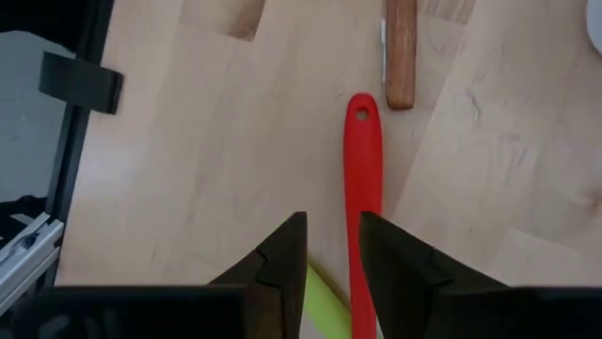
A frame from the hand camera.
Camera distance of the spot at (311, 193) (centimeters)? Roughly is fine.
15 cm
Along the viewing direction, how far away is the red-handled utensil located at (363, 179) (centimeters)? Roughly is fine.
14 cm
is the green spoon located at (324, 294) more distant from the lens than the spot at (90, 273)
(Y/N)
N
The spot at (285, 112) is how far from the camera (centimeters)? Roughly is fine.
15 cm
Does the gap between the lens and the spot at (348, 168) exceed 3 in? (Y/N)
Y
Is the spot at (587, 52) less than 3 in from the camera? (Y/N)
N
